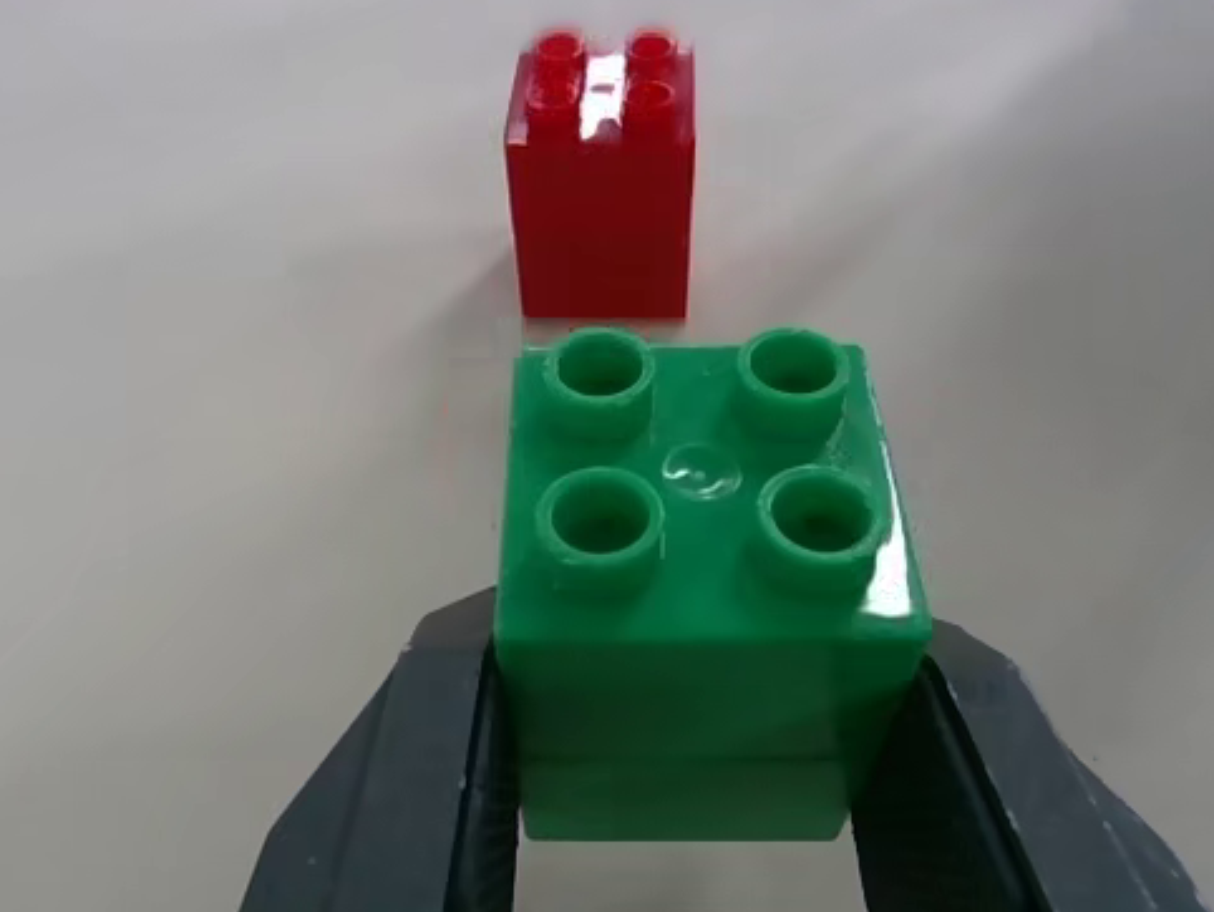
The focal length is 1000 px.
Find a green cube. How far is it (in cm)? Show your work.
Position in the image: (714, 628)
Opposite edges: (499, 583), (920, 583)
Span in pixels = 920 - 499 = 421 px
True span: about 3.1 cm
Depth = focal length * true span / span in pixels = 1000 * 3.1 / 421 = 7.4 cm
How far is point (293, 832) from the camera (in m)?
0.063
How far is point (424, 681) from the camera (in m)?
0.072
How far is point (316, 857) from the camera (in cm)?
6.1
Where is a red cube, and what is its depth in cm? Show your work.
Position in the image: (600, 119)
Opposite edges: (507, 175), (693, 175)
Span in pixels = 693 - 507 = 186 px
True span: about 3.3 cm
Depth = focal length * true span / span in pixels = 1000 * 3.3 / 186 = 17.7 cm
